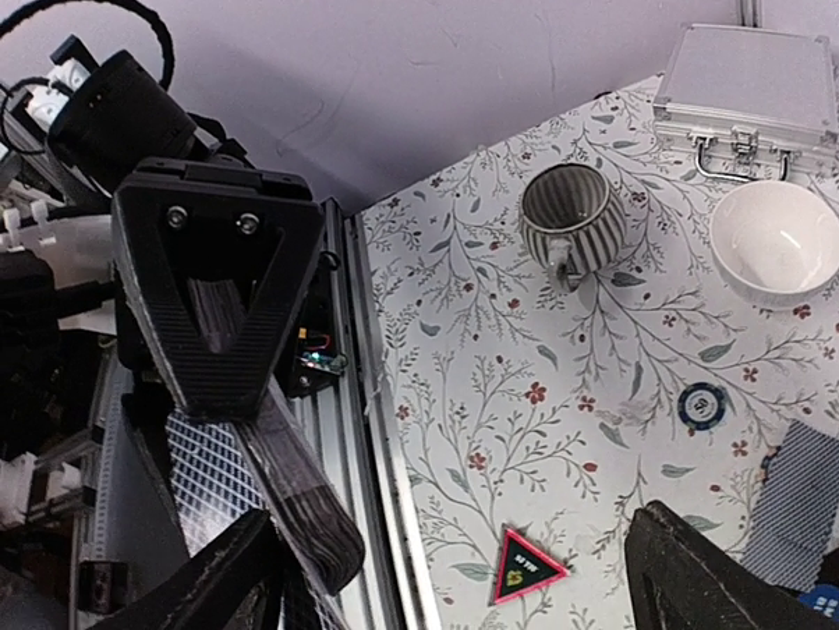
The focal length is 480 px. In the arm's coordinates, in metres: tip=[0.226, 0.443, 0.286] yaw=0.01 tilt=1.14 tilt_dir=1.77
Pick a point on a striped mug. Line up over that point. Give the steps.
Striped mug: at (552, 201)
Going straight down, the gripper lands at: (598, 576)
Error right in the picture ≈ 0.020 m (measured in the arm's xy plane; from this camera angle, the point appears left of the landing spot)
Error up in the picture ≈ 0.322 m
Picture right, in the arm's axes = (cos(yaw), sin(yaw)) = (cos(0.01), sin(0.01)) = (1.000, 0.010)
Picture up, in the arm's axes = (-sin(yaw), cos(yaw)) = (-0.010, 1.000)
Move = error right · picture right + error up · picture up = 0.020 · (1.000, 0.010) + 0.322 · (-0.010, 1.000) = (0.017, 0.322) m
Goal = tip + move = (0.226, 0.443) + (0.017, 0.322) = (0.243, 0.765) m
Length of the move = √(0.017² + 0.322²) = 0.322 m
Lined up before moving (within 0.02 m)? 0.322 ≥ 0.02, so no
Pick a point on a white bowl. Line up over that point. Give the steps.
White bowl: at (778, 239)
Going straight down, the gripper lands at: (598, 576)
Error right in the picture ≈ 0.214 m
Error up in the picture ≈ 0.232 m
Picture right, in the arm's axes = (cos(yaw), sin(yaw)) = (cos(0.01), sin(0.01)) = (1.000, 0.010)
Picture up, in the arm's axes = (-sin(yaw), cos(yaw)) = (-0.010, 1.000)
Move = error right · picture right + error up · picture up = 0.214 · (1.000, 0.010) + 0.232 · (-0.010, 1.000) = (0.212, 0.234) m
Goal = tip + move = (0.226, 0.443) + (0.212, 0.234) = (0.438, 0.677) m
Length of the move = √(0.212² + 0.234²) = 0.316 m
Lined up before moving (within 0.02 m)? 0.316 ≥ 0.02, so no
